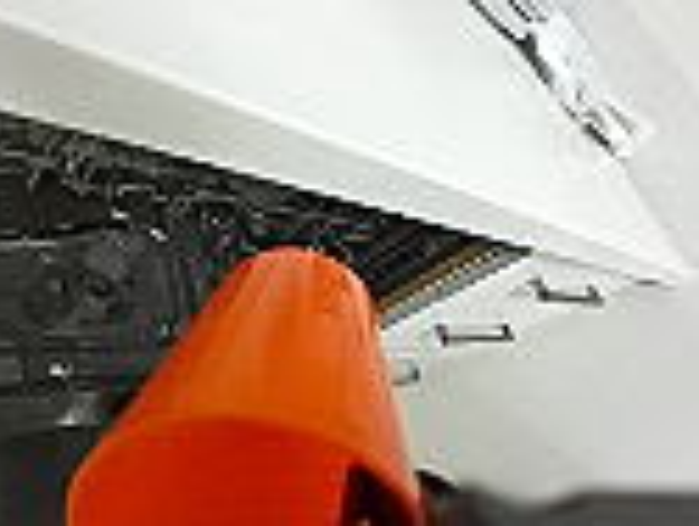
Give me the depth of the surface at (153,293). 986 mm
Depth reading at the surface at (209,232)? 1035 mm
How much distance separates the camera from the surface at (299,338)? 118 mm
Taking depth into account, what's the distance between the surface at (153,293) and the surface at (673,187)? 1002 mm
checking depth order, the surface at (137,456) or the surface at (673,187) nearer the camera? the surface at (137,456)
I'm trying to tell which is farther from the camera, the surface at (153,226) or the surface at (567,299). the surface at (153,226)
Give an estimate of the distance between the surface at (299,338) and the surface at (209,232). 962 mm
